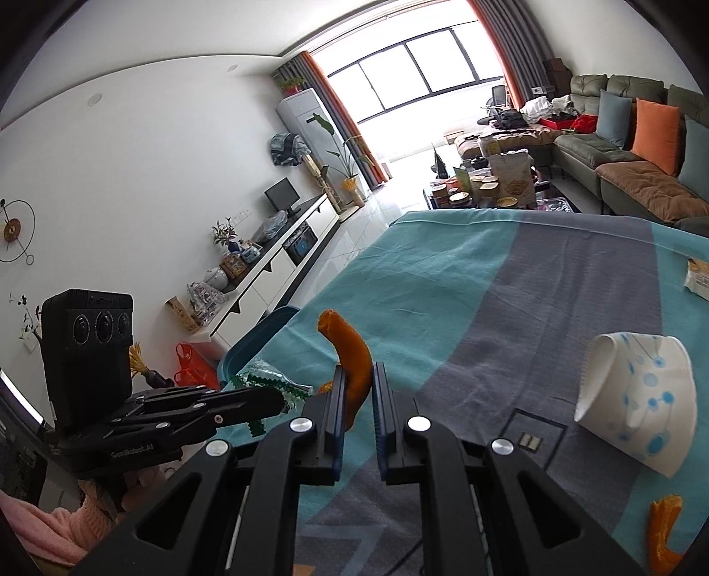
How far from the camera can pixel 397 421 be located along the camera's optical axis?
84mm

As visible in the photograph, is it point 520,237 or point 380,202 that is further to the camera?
point 380,202

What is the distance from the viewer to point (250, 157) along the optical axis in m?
2.33

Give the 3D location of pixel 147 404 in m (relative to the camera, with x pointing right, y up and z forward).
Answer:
(-0.150, -0.070, 0.143)

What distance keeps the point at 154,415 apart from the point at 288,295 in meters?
2.04

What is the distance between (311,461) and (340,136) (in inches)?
140.09

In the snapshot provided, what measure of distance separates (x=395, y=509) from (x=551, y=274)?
0.734ft

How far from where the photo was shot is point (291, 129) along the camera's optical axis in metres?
2.80

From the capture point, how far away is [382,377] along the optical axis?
109mm

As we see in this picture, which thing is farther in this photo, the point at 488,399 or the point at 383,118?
the point at 383,118

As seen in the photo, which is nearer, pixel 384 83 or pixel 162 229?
pixel 162 229

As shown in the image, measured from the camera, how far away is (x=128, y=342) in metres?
0.15

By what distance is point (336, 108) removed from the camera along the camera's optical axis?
2833 mm

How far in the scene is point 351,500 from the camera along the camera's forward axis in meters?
0.14

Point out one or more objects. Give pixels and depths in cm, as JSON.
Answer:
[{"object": "white TV cabinet", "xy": [275, 284], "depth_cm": 199.1}]

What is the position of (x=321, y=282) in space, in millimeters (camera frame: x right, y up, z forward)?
(-279, 191, 2105)

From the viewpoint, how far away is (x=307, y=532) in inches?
5.35

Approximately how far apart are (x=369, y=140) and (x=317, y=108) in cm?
151.8
